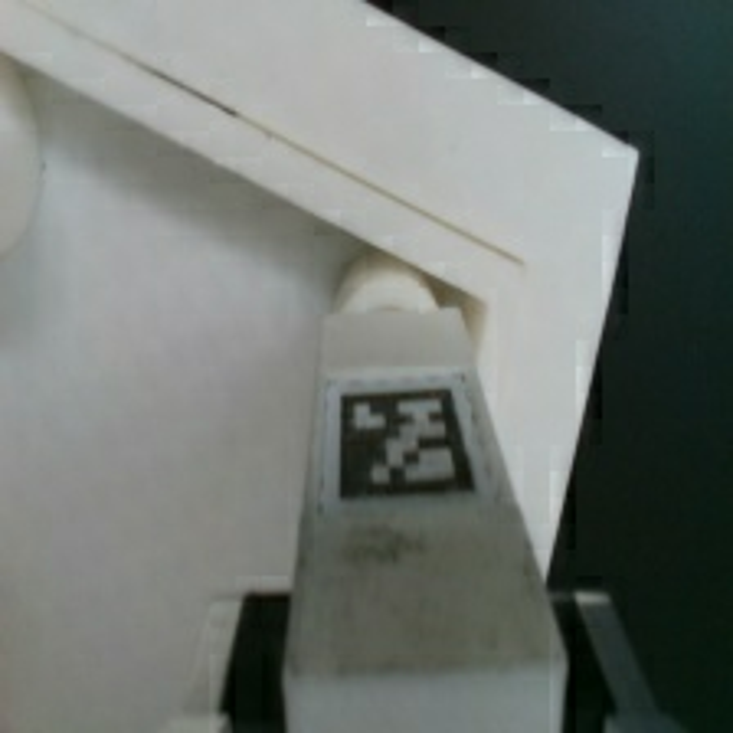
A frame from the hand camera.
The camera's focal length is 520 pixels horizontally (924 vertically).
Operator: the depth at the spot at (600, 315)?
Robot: The spot at (600, 315) sits about 122 millimetres away.
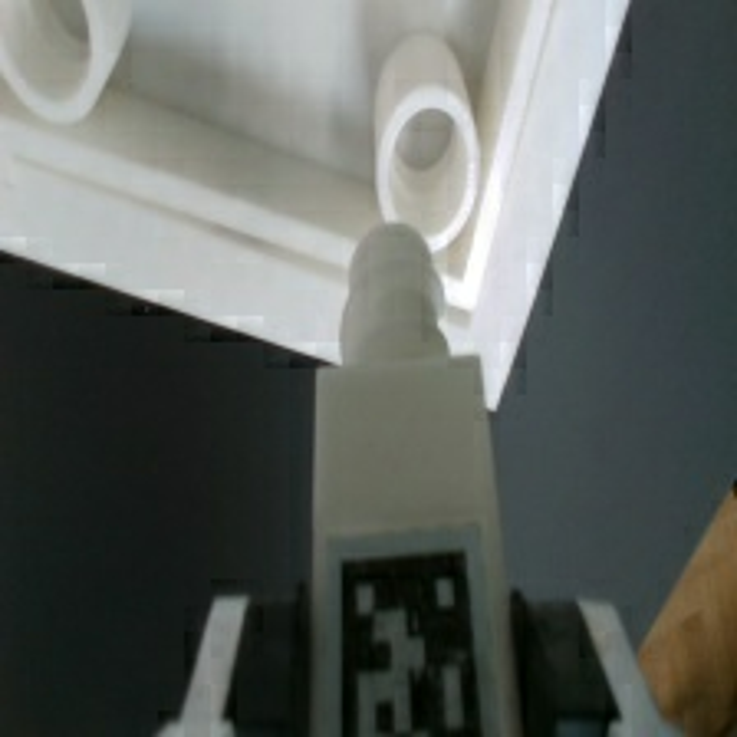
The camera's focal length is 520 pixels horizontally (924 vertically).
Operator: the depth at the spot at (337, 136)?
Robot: The spot at (337, 136) sits about 184 millimetres away.
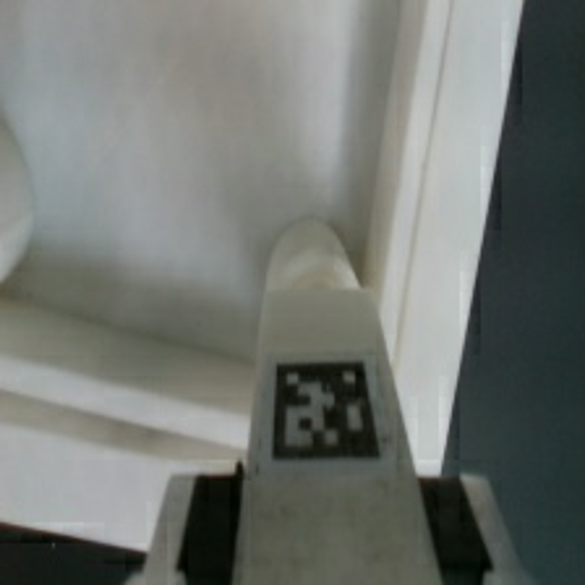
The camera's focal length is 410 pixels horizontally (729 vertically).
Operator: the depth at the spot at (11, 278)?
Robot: The spot at (11, 278) sits about 144 millimetres away.
